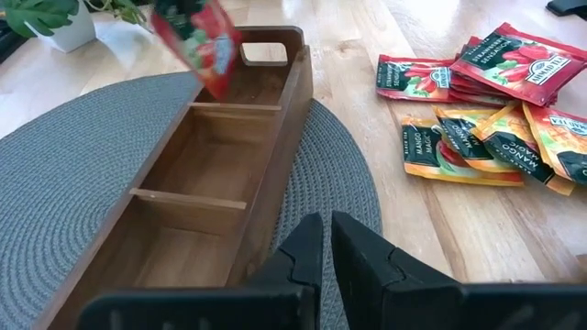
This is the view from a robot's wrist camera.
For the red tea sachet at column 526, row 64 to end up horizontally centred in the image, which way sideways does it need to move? left
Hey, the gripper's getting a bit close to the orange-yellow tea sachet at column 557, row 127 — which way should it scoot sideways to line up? right
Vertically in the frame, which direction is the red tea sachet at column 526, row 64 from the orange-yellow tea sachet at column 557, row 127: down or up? up
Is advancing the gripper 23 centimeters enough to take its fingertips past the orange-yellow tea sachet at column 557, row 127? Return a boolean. true
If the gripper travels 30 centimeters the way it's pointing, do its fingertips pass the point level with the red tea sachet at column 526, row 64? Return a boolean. true
